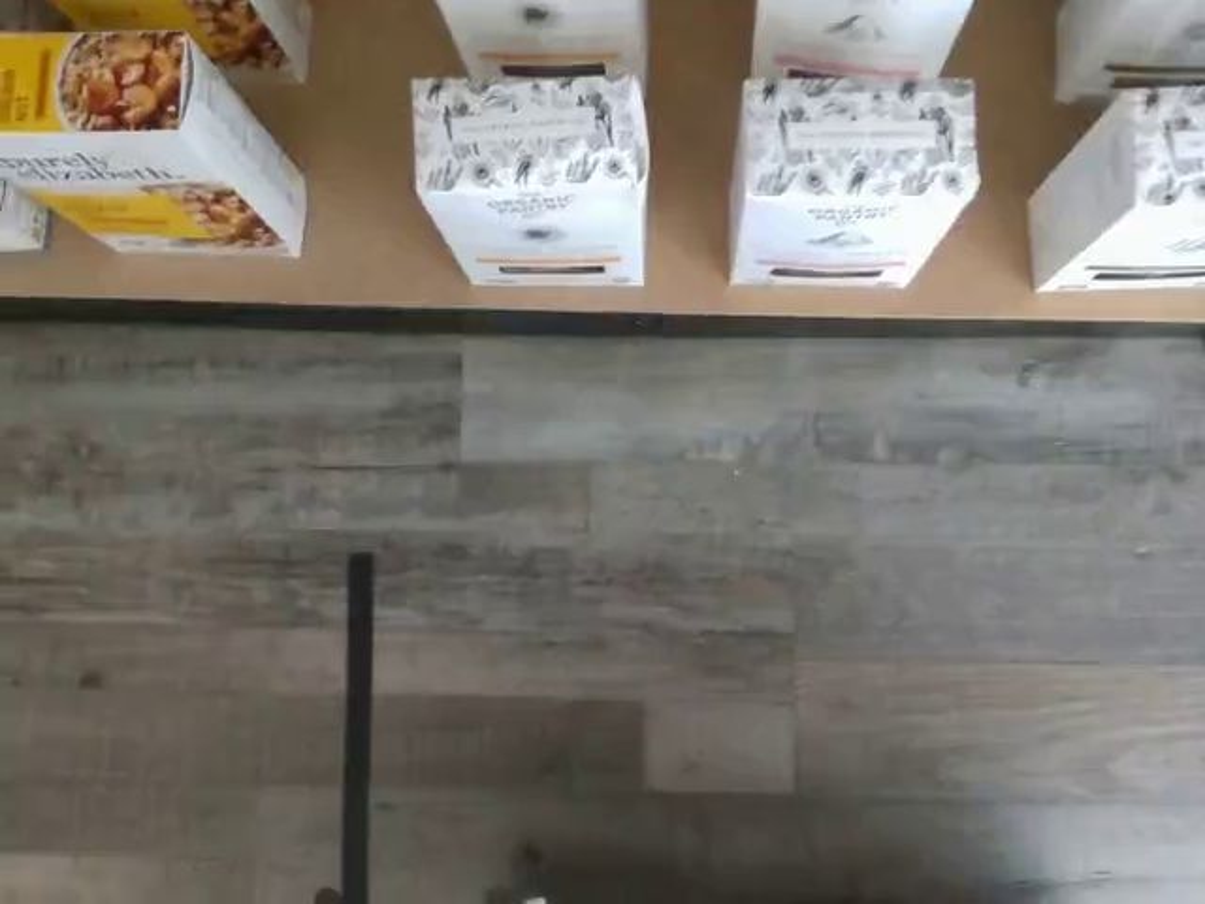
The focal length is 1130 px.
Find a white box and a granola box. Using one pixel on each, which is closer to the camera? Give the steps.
White box: pixel (530, 168), depth ~ 60.4 cm
Granola box: pixel (541, 38), depth ~ 71.6 cm
Compare the depths: 60.4 < 71.6
Closer to the camera: white box
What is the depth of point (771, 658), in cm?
81.3
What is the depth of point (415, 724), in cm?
82.2
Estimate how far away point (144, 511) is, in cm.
85.0
